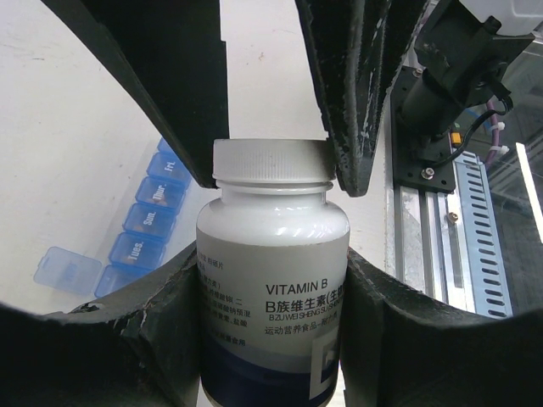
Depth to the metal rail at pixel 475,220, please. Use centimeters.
Around 35.9 centimetres
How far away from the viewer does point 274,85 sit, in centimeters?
Around 41.1 centimetres
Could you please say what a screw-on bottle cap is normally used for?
It is normally used to close a bottle and keep its contents inside.
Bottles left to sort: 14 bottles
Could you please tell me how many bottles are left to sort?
There are 14 bottles left to sort.
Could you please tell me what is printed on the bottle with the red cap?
The bottle's cap is actually white, and its label reads "VITAMIN B" along with some Chinese text.
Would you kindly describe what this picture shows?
A black gripper is around a white bottle above a pale surface, with a row of blue compartments behind it and metal rails and machinery to the right.
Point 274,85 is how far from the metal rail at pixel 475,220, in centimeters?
Around 27.9 centimetres
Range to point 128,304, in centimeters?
Around 7.6 centimetres
